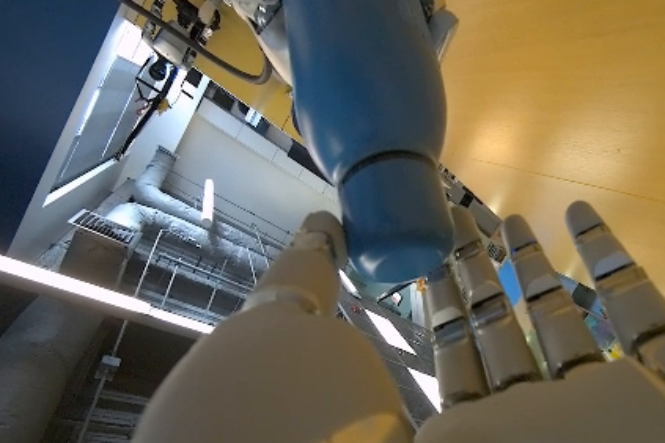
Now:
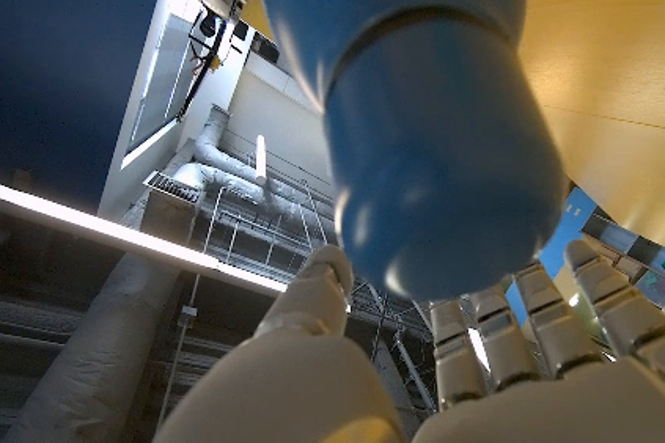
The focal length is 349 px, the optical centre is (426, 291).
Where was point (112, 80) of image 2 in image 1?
[42, 115]
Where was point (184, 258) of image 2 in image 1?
[110, 302]
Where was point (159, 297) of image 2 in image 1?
[74, 346]
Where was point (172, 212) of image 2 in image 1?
[99, 254]
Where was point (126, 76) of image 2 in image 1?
[58, 111]
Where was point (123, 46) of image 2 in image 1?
[60, 82]
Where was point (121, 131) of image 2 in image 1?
[48, 167]
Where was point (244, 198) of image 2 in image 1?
[186, 241]
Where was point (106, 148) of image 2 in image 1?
[26, 184]
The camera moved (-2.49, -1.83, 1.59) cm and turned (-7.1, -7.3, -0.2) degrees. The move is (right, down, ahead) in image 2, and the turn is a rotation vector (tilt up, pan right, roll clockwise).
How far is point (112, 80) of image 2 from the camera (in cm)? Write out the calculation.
Match in image 1: (42, 115)
Lens distortion: small, but non-square pixels can throw off triangulation
Estimated depth ≈ 334.3 cm
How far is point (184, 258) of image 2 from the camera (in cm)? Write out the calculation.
Match in image 1: (110, 302)
Lens distortion: small
With the camera's turn undone = (110, 302) rotated by (7.1, 7.3, 0.2) degrees = (182, 259)
Disparity in x = 182 - 184 = -2 px, too small to triangulate
Estimated depth ≈ 266.5 cm
